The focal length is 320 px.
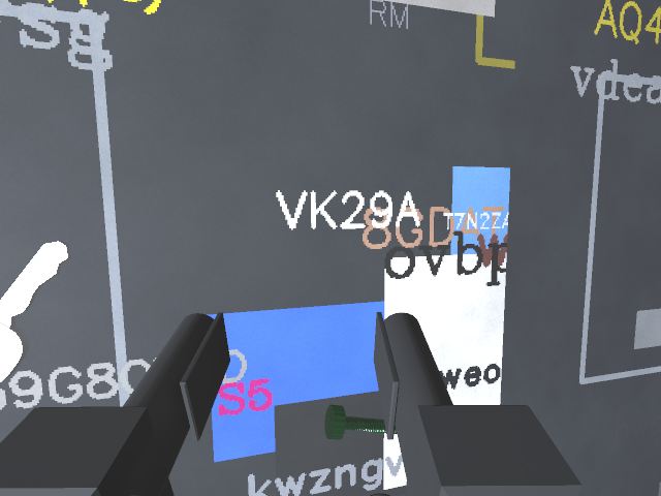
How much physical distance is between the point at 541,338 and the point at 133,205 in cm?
18.2

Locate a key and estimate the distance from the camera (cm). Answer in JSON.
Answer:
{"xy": [22, 302], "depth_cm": 10.2}

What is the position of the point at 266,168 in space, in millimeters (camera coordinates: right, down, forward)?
(-23, -29, 118)

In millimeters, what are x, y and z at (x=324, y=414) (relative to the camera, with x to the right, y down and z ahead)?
(-2, 68, 132)

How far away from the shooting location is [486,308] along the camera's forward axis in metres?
0.14

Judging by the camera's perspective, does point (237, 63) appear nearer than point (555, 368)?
Yes

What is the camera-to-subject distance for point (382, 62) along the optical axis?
124 millimetres

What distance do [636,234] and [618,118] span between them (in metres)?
0.06

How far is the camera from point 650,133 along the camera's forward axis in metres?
0.16

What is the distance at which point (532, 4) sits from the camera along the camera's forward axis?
136mm

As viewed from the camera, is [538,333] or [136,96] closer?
[136,96]

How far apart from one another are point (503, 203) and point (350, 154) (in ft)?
0.24

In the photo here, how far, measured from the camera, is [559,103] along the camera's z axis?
5.66 inches

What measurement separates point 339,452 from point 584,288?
0.453 feet

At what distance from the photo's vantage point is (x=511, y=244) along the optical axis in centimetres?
14.5

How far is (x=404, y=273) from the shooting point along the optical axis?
134 mm

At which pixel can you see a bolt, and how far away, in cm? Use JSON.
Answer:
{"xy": [343, 423], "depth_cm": 12.2}

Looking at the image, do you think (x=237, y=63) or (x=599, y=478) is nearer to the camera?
(x=237, y=63)

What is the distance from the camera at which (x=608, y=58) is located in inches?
5.81
